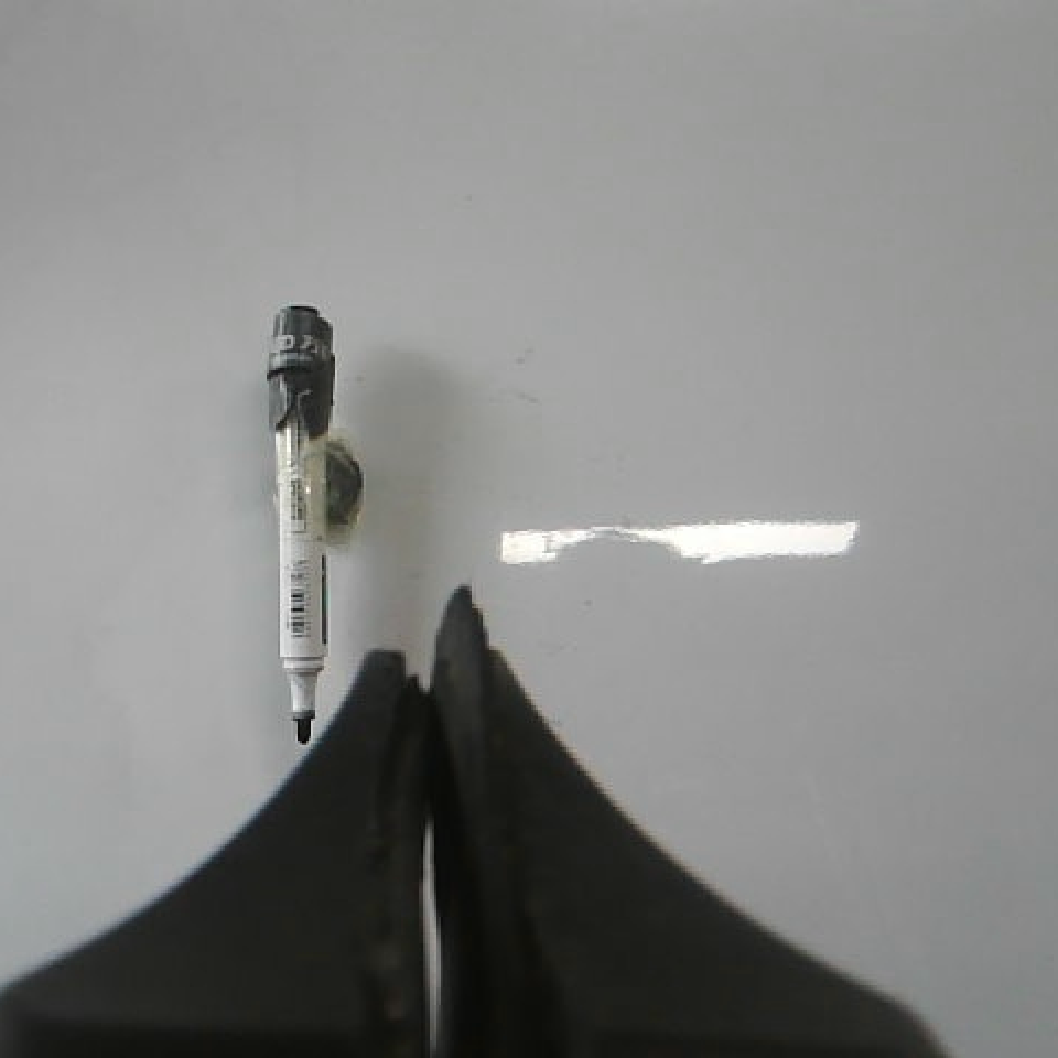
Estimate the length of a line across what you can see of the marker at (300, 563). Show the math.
Actual size ≈ 14.0 cm
Opposite edges: (300, 307), (300, 741)
Size in the image = 741 - 307 = 434 px
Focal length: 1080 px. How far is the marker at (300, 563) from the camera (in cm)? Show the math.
Depth = focal length · actual size / size in the image = 1080 · 14.0 / 434 = 34.8 cm
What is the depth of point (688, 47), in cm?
39.5
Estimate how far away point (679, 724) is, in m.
0.36
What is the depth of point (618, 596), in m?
0.36
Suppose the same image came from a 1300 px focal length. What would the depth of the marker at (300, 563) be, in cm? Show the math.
Depth = focal length · actual size / size in the image = 1300 · 14.0 / 434 = 41.9 cm
